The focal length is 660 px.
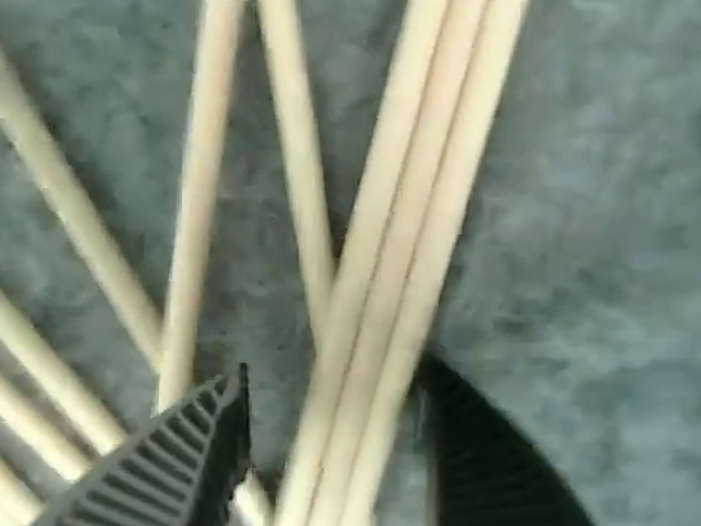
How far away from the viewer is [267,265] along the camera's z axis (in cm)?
12.4

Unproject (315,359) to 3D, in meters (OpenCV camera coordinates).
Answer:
(-0.007, 0.019, 0.132)

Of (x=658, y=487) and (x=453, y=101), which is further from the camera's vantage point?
(x=658, y=487)

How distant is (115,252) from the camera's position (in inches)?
4.86

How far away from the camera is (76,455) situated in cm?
14.7

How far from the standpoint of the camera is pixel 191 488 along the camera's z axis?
9.3 centimetres

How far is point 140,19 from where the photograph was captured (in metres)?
0.105

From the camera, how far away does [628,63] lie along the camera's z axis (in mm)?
98

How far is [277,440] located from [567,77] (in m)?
0.090

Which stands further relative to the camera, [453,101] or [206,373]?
[206,373]

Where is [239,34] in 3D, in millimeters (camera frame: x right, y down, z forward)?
(-18, -37, 107)

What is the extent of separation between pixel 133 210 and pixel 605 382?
0.298ft

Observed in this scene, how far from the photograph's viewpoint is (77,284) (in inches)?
5.10

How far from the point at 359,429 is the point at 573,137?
2.50 inches

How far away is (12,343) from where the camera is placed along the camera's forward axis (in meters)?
0.132

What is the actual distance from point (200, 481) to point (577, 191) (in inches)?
2.86

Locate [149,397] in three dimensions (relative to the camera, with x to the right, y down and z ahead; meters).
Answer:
(-0.043, 0.029, 0.140)

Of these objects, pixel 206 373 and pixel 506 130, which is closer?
pixel 506 130

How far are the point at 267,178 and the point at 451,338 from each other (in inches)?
1.74

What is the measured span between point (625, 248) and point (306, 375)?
63 millimetres

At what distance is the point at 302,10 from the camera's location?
0.102 metres
